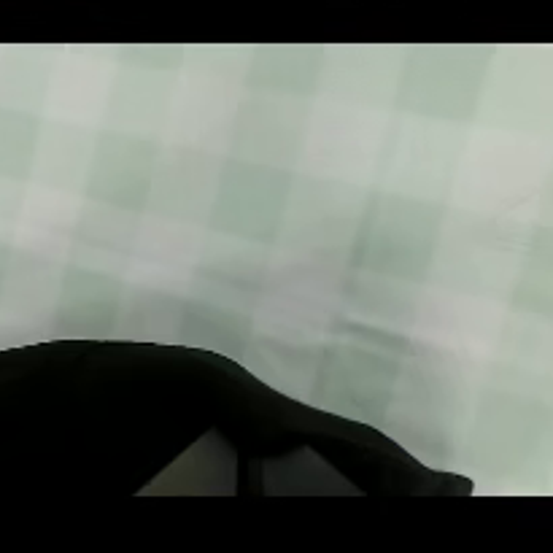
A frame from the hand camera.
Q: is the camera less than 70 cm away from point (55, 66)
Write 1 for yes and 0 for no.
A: 1
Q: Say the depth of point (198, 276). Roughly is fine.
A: 32 cm
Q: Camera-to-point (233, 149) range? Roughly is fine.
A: 32 cm
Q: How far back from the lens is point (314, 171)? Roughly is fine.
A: 31 cm
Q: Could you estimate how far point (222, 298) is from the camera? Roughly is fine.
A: 32 cm
